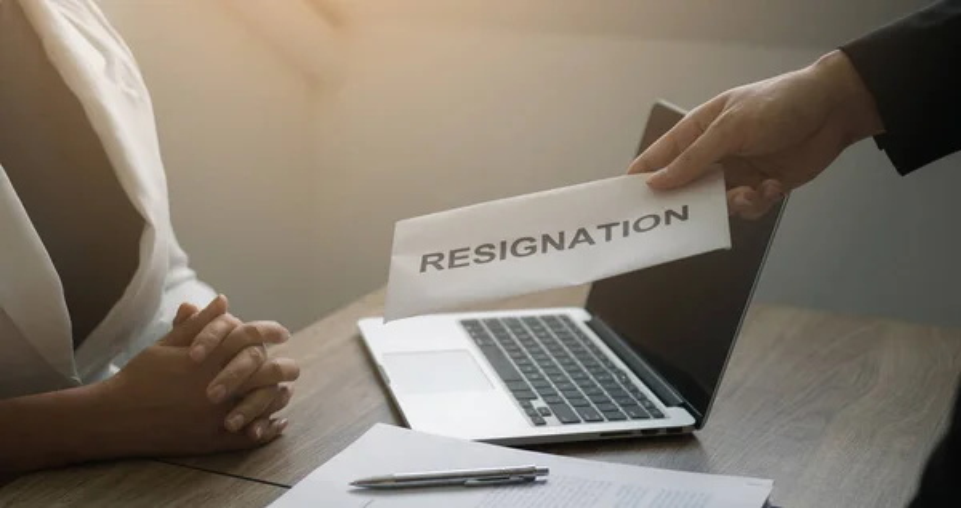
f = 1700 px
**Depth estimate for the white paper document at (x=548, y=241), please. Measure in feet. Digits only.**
3.6

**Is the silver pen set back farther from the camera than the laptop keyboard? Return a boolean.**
False

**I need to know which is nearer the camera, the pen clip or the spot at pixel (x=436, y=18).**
pen clip

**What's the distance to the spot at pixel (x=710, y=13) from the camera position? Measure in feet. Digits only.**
5.6

